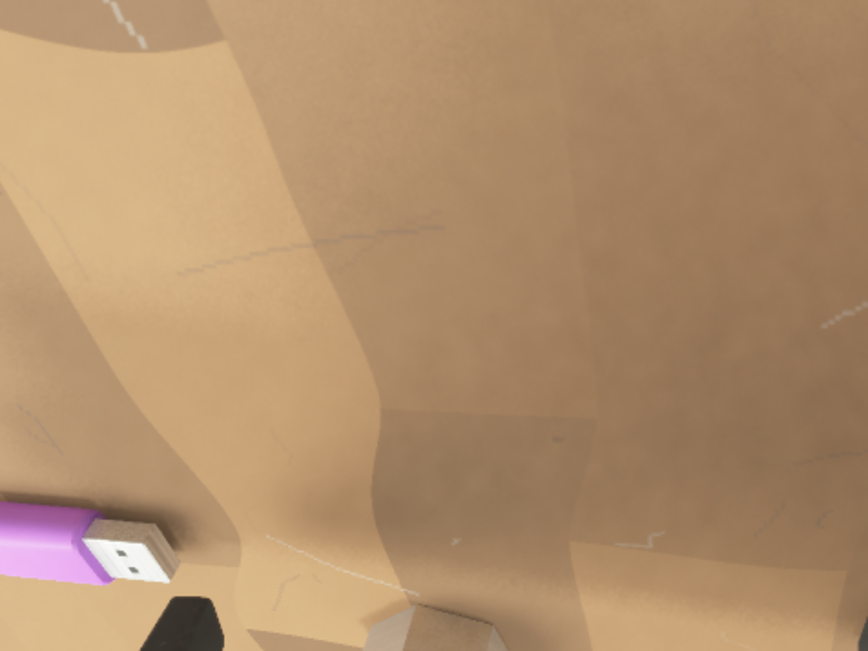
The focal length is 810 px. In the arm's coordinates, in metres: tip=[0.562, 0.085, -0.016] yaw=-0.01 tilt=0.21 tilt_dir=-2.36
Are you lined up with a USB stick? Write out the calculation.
USB stick: at (64, 544)
Where the gripper would land: (550, 573)
Offset right in the picture ≈ -0.083 m
Offset up in the picture ≈ 0.001 m
Picture right, in the arm's axes = (cos(yaw), sin(yaw)) = (cos(-0.01), sin(-0.01)) = (1.000, -0.010)
Picture up, in the arm's axes = (-sin(yaw), cos(yaw)) = (0.010, 1.000)
Move = offset right × picture right + offset up × picture up = -0.083 × (1.000, -0.010) + 0.001 × (0.010, 1.000) = (-0.083, 0.002) m
Goal = tip + move = (0.562, 0.085) + (-0.083, 0.002) = (0.479, 0.087) m
Length of the move = √((-0.083)² + 0.002²) = 0.083 m
Lined up (within 0.02 m)? 0.083 ≥ 0.02, so no
